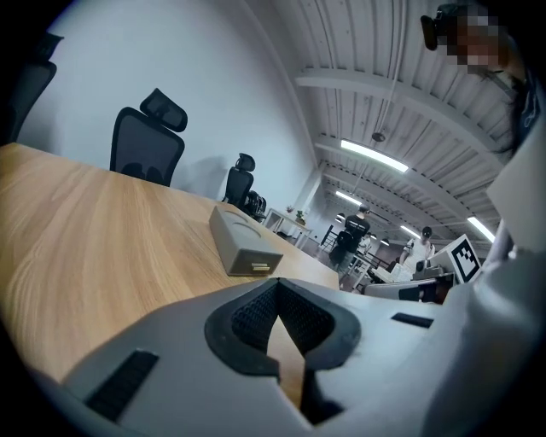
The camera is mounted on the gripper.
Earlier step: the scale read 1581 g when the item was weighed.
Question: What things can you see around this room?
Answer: There is a wooden table with a grey box-like object on it, black office chairs, ceiling lights, a black-and-white marker, some people and the gripper.

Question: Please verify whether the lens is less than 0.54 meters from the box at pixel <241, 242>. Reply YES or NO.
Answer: YES

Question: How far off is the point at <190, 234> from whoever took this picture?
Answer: Approximately 0.28 meters

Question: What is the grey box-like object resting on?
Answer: On the wooden table.

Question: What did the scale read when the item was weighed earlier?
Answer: The scale read 1581 g.

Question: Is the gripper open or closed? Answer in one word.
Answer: Open

